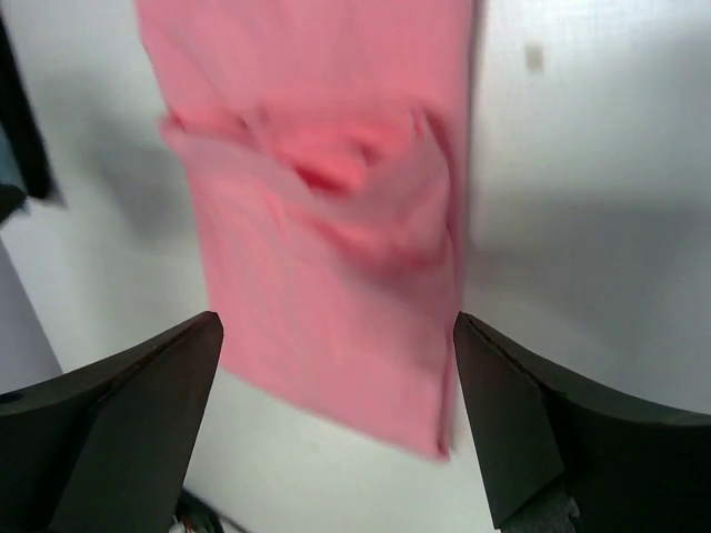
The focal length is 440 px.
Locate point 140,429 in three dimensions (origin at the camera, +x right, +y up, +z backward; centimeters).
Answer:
(-4.6, -3.4, -9.3)

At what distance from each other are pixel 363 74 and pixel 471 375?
0.142 meters

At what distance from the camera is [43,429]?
0.064 metres

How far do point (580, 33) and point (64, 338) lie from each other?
716mm

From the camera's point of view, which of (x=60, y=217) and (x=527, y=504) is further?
(x=60, y=217)

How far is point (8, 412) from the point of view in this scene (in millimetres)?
62

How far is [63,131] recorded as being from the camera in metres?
0.385

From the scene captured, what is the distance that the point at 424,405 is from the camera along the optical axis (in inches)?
10.23

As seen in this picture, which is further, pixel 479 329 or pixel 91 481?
pixel 479 329

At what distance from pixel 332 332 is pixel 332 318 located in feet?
0.038

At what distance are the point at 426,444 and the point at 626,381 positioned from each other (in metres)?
0.126

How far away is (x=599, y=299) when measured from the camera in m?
0.179

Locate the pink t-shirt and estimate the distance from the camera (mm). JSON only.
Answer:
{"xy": [322, 223], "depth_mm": 236}

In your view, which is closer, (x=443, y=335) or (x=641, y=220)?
(x=641, y=220)

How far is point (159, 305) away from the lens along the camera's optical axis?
1.345ft

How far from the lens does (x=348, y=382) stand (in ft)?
0.956

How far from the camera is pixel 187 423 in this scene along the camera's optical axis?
0.388 feet

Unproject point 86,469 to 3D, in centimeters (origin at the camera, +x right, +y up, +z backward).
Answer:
(-4.7, -3.4, -7.4)
